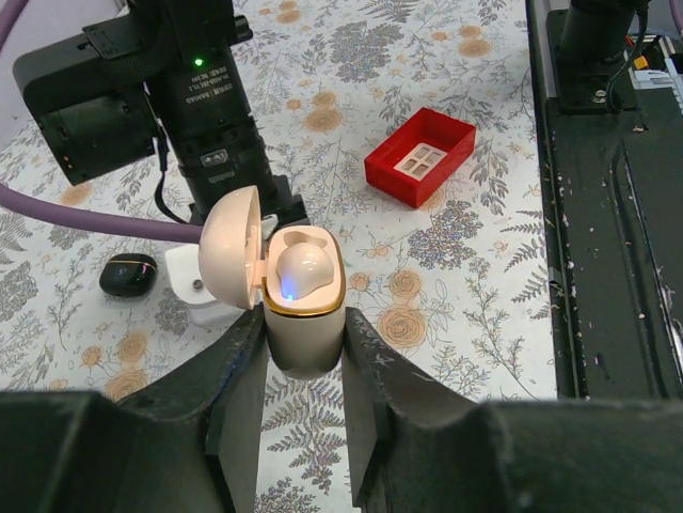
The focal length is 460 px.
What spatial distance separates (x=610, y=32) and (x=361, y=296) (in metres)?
0.38

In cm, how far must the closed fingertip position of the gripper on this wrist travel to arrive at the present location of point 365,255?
28.0

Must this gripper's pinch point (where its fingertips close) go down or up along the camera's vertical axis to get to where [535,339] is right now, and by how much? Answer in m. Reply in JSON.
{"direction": "down", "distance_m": 0.043}

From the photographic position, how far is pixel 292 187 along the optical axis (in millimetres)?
492

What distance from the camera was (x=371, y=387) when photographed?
84 millimetres

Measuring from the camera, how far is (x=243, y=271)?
10.9 cm

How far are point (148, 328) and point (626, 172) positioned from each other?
1.523 ft

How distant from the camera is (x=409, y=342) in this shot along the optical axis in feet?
1.21

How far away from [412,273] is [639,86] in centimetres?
33.4

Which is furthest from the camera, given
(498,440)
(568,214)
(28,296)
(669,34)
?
(669,34)

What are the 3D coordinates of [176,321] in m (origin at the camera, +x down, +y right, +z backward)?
(0.059, -0.151, -0.410)

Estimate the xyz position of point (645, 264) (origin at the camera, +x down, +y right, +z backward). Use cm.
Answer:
(0.7, 24.2, -38.1)

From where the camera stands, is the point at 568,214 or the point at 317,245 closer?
the point at 317,245

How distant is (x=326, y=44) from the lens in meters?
0.66

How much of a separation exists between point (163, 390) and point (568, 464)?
66mm

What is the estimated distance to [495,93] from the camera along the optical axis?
537 millimetres

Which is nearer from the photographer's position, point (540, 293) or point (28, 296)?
point (540, 293)

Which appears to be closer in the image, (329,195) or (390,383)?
(390,383)

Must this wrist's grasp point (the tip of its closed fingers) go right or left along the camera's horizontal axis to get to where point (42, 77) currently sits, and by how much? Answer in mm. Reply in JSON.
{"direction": "left", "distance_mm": 138}

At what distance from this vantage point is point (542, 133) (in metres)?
0.50

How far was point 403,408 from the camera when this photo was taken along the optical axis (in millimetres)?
72

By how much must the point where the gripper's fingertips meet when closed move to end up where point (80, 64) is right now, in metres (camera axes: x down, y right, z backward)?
(-0.119, -0.122, -0.079)

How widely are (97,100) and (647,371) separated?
394mm

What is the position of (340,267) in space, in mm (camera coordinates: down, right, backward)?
(3, 0, -125)

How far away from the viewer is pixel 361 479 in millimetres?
90

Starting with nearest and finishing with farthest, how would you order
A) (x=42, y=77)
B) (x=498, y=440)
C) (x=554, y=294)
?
(x=498, y=440)
(x=42, y=77)
(x=554, y=294)

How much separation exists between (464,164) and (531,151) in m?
0.07
